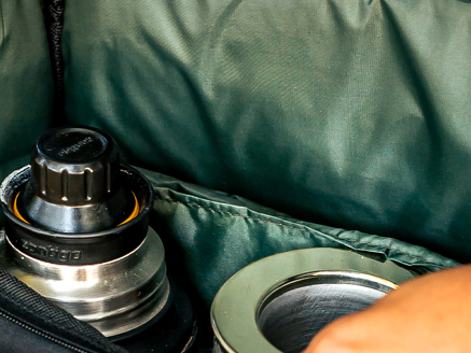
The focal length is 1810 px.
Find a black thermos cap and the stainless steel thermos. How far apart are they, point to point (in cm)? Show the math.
Black thermos cap: pixel (75, 182), depth ≈ 85.4 cm
Stainless steel thermos: pixel (94, 244), depth ≈ 86.3 cm
Difference in the image plane ≈ 3.0 cm
Depth difference = 86.3 - 85.4 = 0.9 cm
Straight-line distance = √(difference in the image plane² + depth difference²) = √(3.0² + 0.9²) = 3.1 cm
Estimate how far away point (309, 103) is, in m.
0.94
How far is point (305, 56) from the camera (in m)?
0.93
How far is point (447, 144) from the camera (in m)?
0.91
